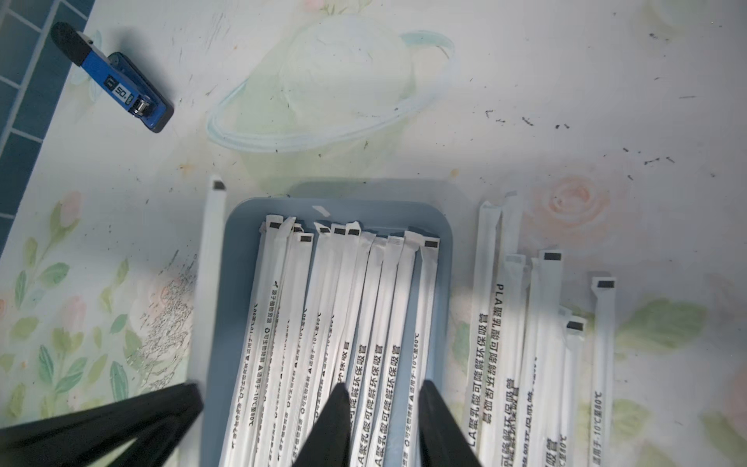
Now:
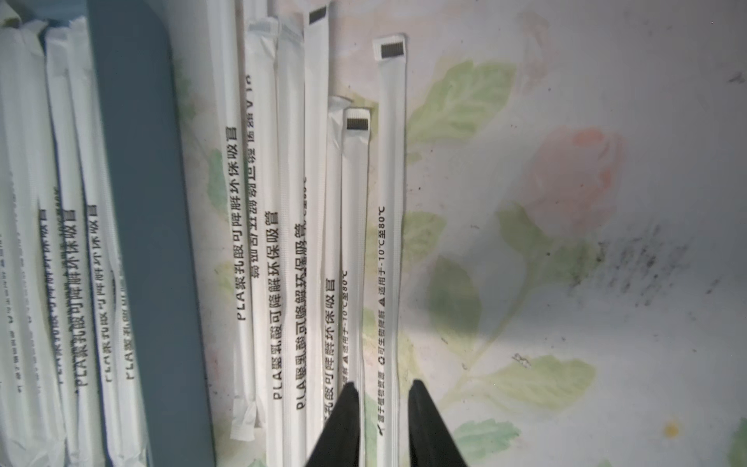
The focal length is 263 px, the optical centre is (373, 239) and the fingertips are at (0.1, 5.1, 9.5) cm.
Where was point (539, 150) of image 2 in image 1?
[736, 374]
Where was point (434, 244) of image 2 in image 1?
[640, 428]
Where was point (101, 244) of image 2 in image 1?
[396, 373]
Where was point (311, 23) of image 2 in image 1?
[546, 259]
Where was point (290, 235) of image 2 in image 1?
[523, 399]
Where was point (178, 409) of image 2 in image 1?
out of view
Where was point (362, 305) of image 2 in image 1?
out of view
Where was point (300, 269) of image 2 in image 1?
[528, 426]
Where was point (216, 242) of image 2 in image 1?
[452, 385]
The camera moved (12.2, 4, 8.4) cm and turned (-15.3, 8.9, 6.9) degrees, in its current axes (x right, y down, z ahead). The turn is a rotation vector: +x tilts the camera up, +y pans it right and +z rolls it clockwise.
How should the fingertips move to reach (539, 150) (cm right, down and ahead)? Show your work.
Match in image 1: (736, 374)
Lens distortion: small, but non-square pixels can throw off triangulation
Estimated depth ≈ 12.0 cm
Right of the camera ≈ 7.6 cm
Down from the camera ≈ -3.8 cm
From the fingertips = (right, down, depth) - fingertips = (7.6, -3.8, 12.0) - (0.1, 5.1, 9.5) = (7.5, -8.9, 2.5) cm
Would the fingertips close on that exact spot? no
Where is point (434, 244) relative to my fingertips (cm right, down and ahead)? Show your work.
Match in image 1: (640, 428)
Lens distortion: small
Corrected for the turn = (640, 428) rotated by (15.3, -8.9, -6.9) degrees = (556, 299)
Parallax in x = 556 - 434 = 122 px
Pixels from centre = 556 - 373 = 183 px
Depth = (focal length * move right - pixels from centre * move ahead) / parallax = (263 * 12.2 - 183 * 8.4) / 122 = (3208.6 - 1537.2) / 122 = 1671.4 / 122 = 13.7 cm
Right of the camera = (x - centre x) * depth / focal length = (434 - 373) * 13.7 / 263 = 3.2 cm
Down from the camera = (y - centre y) * depth / focal length = (244 - 239) * 13.7 / 263 = 0.3 cm
From the fingertips = (right, down, depth) - fingertips = (3.2, 0.3, 13.7) - (0.1, 5.1, 9.5) = (3.1, -4.8, 4.2) cm
Would the fingertips close on that exact spot? no
